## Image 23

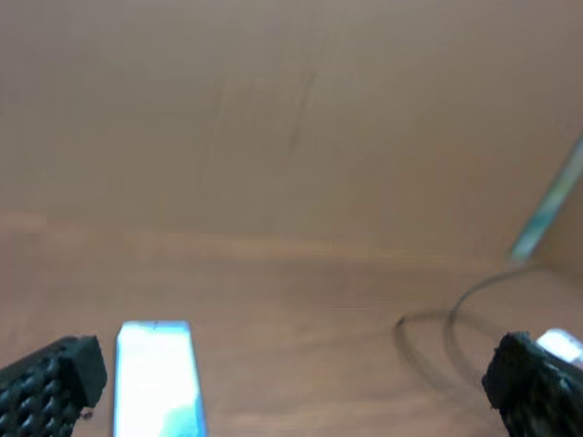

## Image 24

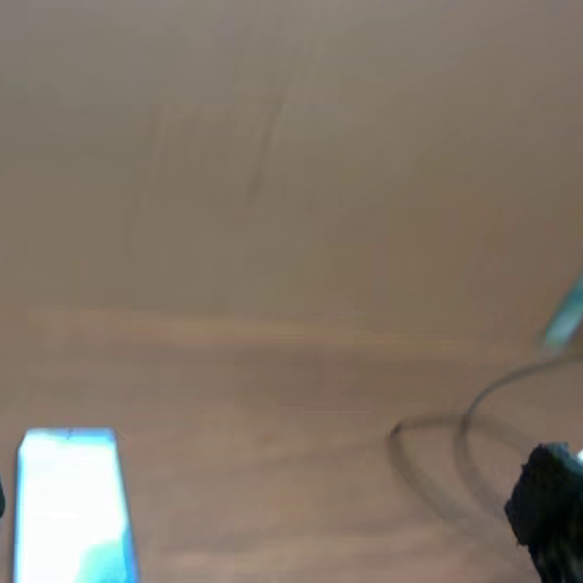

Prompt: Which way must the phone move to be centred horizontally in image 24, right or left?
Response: right

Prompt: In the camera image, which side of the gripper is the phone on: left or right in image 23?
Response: left

